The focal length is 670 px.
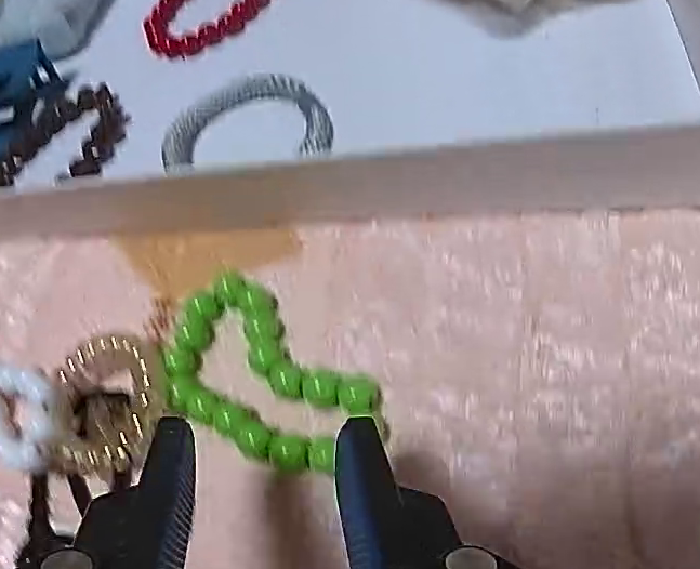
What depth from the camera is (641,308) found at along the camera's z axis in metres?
0.153

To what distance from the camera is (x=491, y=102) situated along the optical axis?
20.2cm

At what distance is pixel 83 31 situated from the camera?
0.302 metres

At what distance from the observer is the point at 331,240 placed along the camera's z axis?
0.190 m

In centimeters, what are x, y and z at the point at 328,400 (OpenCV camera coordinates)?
(-0.5, 2.8, 15.9)

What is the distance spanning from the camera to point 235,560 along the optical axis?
14.3cm

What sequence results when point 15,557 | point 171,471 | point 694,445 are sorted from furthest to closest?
point 15,557
point 694,445
point 171,471

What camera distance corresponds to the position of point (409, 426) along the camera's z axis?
0.153 metres

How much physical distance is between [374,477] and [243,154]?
0.465 ft

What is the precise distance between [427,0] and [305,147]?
0.086 m

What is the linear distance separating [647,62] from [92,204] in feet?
0.613

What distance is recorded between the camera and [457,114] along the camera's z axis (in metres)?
0.203

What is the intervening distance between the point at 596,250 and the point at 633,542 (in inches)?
2.93

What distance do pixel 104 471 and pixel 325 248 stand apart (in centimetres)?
8.7

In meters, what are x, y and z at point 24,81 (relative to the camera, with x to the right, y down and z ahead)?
(-0.140, -0.089, 0.256)

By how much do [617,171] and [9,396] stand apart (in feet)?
0.616

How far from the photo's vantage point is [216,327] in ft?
0.605

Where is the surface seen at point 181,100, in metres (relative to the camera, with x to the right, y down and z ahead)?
(-0.064, -0.072, 0.245)

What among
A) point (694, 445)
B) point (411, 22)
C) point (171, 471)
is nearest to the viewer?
point (171, 471)

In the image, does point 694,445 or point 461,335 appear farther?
point 461,335

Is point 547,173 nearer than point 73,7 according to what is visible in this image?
Yes

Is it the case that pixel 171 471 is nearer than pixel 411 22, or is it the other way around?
pixel 171 471

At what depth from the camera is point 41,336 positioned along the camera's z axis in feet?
0.654
